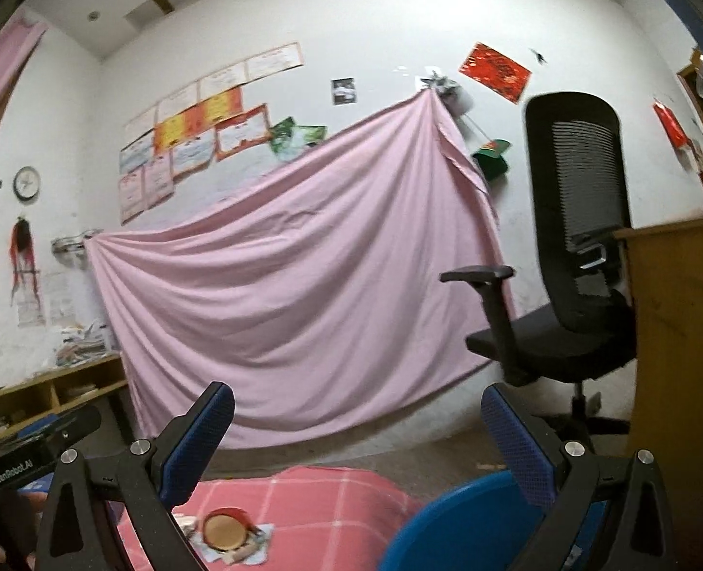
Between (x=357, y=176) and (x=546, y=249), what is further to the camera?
(x=357, y=176)

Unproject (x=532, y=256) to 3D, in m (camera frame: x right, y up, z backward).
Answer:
(0.728, 0.124, -1.031)

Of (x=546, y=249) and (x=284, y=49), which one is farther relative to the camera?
(x=284, y=49)

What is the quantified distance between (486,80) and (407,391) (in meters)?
1.431

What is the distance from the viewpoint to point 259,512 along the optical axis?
0.919 feet

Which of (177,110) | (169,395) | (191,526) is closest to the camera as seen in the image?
(191,526)

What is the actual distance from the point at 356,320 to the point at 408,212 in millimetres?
438

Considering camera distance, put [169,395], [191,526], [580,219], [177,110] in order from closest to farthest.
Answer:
[191,526]
[580,219]
[169,395]
[177,110]

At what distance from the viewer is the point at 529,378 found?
52.8 centimetres

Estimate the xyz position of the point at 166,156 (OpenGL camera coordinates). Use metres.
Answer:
(-0.906, 0.646, -1.149)

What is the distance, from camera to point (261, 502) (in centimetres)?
30.2

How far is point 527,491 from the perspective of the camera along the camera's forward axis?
6.1 centimetres

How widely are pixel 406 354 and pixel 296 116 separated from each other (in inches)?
42.11

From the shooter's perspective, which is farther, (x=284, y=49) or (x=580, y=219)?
(x=284, y=49)

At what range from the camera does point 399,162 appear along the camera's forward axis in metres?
1.042

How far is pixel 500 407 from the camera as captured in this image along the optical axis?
3.46 inches

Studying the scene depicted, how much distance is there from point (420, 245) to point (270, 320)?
0.607 metres

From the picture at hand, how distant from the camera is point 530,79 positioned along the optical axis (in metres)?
1.022

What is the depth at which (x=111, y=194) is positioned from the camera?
3.859 feet

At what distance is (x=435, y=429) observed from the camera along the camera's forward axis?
1.081 meters

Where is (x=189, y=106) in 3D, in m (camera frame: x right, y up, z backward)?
(-0.823, 0.925, -1.144)

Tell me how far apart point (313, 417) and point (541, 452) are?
1100mm

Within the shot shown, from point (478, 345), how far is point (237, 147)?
3.913ft
